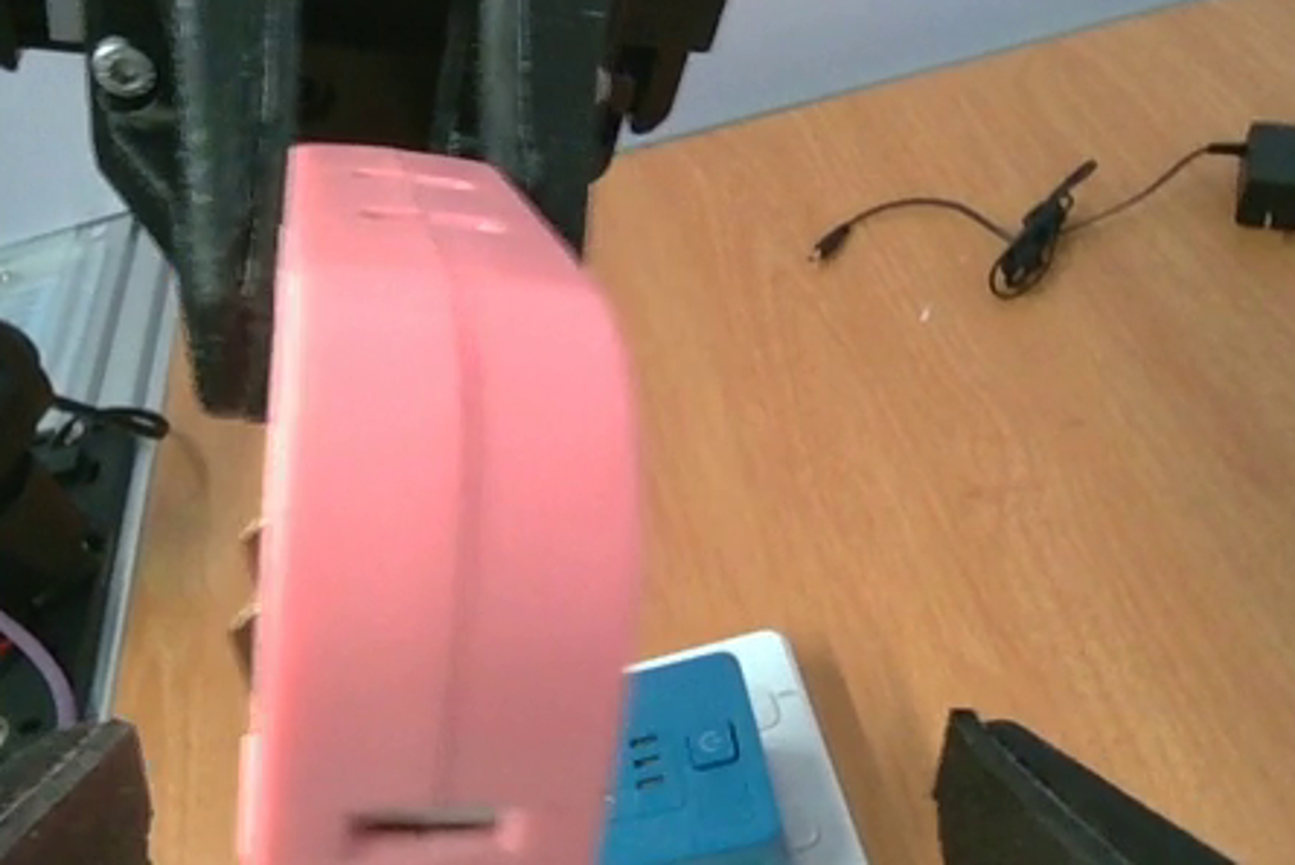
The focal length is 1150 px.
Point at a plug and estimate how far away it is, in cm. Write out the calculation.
Position in the image: (443, 592)
Opposite edges: (260, 612), (635, 641)
Apparent size = √((635 - 260)² + (641 - 612)²) = 376 px
Real size ≈ 1.6 cm
Depth = focal length × real size / apparent size = 1150 × 1.6 / 376 = 4.9 cm
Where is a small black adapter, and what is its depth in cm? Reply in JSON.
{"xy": [1284, 170], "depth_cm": 51.3}
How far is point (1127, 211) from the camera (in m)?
0.56
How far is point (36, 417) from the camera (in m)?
0.49
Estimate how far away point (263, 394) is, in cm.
8.6
